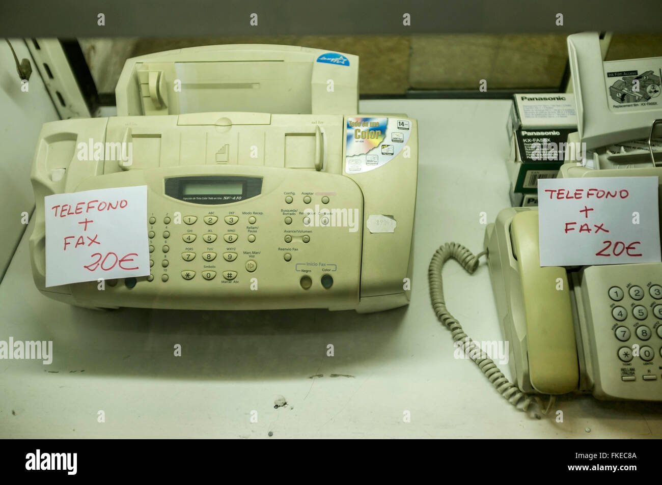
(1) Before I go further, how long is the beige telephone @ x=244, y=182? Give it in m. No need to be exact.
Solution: Approx. 0.37 meters
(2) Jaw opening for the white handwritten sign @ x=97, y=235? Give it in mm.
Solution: Approx. 100 millimeters
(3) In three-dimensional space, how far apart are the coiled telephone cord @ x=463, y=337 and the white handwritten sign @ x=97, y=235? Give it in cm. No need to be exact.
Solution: Approx. 38 centimeters
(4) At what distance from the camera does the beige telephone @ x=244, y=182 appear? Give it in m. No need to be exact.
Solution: Approx. 0.76 meters
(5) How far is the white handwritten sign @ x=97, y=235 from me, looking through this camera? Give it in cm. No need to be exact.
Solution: Approx. 74 centimeters
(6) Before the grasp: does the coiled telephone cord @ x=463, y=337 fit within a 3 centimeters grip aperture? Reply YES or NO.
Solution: YES
